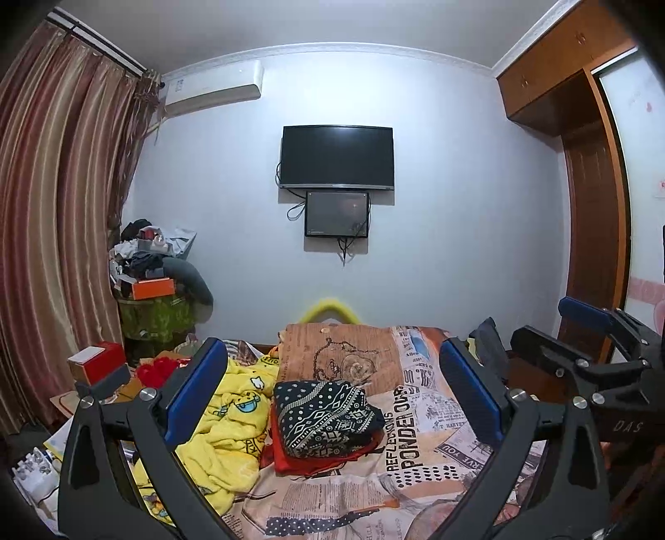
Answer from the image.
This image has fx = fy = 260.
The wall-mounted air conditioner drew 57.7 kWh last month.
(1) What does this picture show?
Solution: A messy bedroom with clothes on a bed, viewed from between two black and blue grippers.
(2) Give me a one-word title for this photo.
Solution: Bedroom
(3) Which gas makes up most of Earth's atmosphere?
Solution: Nitrogen
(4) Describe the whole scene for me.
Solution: It's a cluttered bedroom with a printed sheet on the bed and a few clothes lying on it, seen between black gripper arms with blue pads. Two dark screens hang on the pale far wall, with an air conditioner up to the left. There are striped curtains and a pile of belongings on the left, and brown wooden cabinets on the right.
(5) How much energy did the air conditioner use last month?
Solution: It used 57.7 kWh.
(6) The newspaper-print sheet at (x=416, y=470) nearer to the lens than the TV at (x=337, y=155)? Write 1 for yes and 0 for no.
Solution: 1
